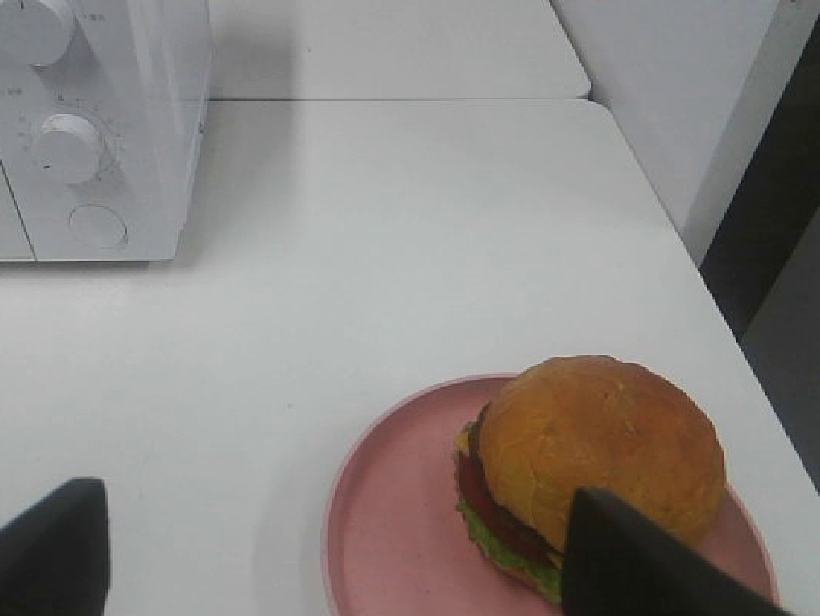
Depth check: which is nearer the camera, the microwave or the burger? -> the burger
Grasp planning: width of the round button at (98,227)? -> 36 millimetres
